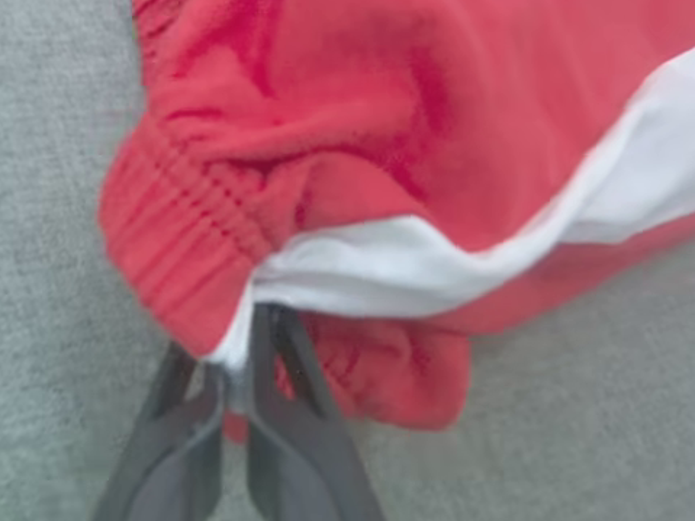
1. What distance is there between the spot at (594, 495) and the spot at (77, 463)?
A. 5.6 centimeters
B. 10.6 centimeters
B.
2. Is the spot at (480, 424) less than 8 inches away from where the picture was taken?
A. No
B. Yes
B.
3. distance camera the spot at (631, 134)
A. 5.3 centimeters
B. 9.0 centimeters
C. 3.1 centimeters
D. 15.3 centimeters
D.
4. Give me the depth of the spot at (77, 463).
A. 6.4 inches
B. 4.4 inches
B.
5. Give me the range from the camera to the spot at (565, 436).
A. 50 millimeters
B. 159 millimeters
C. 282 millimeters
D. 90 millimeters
B.
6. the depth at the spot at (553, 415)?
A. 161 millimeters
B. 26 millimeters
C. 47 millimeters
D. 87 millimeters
A.
